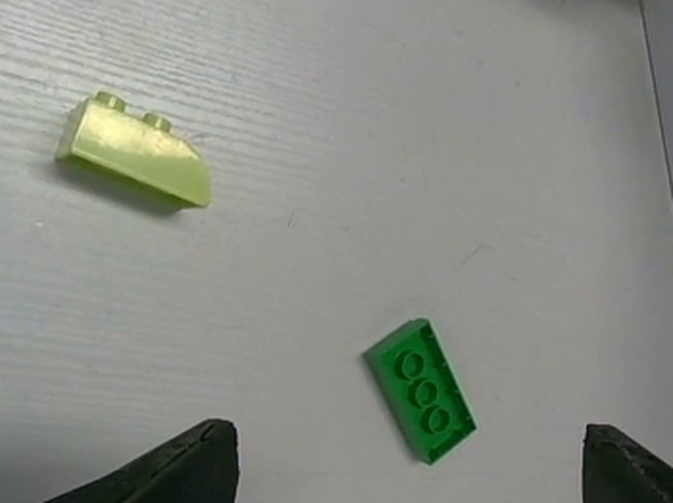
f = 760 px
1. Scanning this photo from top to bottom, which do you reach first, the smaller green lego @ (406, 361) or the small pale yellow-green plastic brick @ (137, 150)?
The small pale yellow-green plastic brick
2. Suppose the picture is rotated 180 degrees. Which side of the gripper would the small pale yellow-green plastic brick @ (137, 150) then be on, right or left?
Right
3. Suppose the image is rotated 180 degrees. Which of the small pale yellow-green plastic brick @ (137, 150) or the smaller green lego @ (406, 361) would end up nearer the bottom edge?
The small pale yellow-green plastic brick
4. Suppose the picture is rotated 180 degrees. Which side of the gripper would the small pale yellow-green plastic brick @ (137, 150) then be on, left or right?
Right
